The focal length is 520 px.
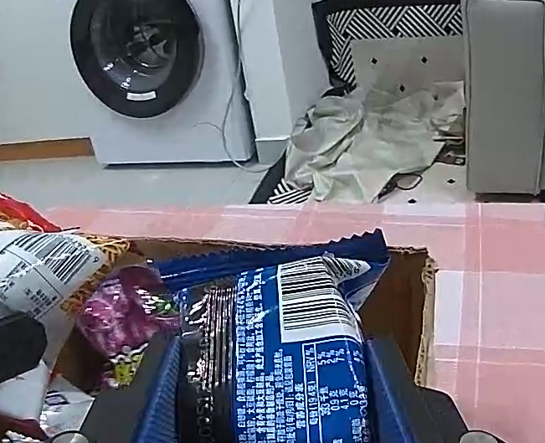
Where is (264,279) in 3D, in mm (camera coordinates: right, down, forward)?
(-2, 15, 133)

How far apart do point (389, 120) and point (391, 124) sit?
3.2cm

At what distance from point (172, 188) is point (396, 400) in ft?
6.047

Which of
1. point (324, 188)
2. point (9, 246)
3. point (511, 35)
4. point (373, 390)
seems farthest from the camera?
point (324, 188)

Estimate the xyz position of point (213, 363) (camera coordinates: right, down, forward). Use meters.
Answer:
(-0.013, 0.033, 0.114)

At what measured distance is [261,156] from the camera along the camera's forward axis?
188.8 cm

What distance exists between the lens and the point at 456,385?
313 millimetres

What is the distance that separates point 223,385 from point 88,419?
35mm

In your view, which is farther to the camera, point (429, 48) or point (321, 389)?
point (429, 48)

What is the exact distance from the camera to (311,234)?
1.603 ft

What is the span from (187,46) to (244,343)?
5.505ft

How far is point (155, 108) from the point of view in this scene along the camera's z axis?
1.797m

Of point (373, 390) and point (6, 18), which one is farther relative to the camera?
point (6, 18)

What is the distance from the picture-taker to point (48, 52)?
6.327 ft

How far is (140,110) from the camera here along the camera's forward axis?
182.2 cm

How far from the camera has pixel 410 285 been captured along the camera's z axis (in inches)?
9.99

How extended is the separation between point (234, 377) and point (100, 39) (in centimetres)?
188.1

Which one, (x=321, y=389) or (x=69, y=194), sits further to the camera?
(x=69, y=194)

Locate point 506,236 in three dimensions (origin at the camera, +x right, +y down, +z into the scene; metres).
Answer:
(0.215, 0.014, 0.439)

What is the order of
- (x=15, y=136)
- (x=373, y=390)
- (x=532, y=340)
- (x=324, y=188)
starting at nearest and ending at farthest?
(x=373, y=390)
(x=532, y=340)
(x=324, y=188)
(x=15, y=136)

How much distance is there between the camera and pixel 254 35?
165.5cm

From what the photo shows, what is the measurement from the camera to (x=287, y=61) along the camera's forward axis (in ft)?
5.666
